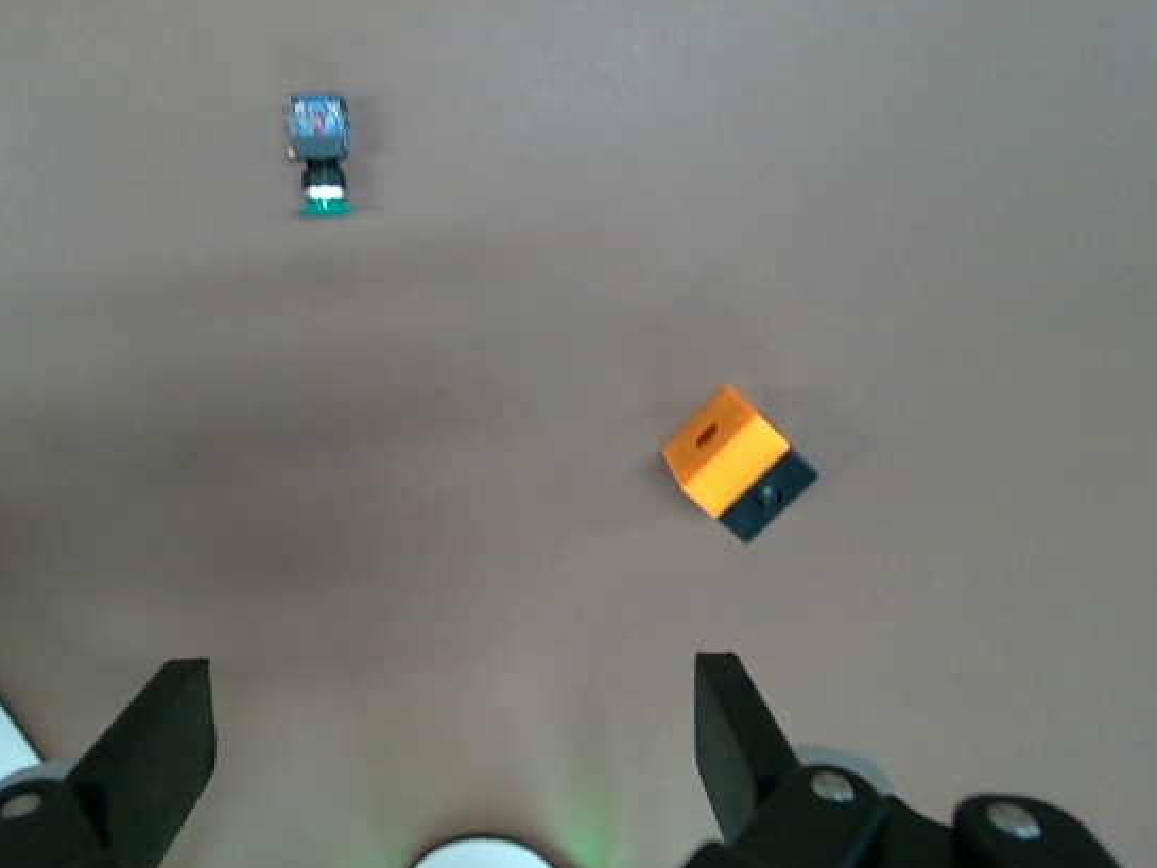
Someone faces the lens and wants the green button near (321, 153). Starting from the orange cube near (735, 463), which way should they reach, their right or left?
right
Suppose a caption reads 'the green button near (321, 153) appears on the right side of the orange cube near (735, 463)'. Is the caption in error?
yes
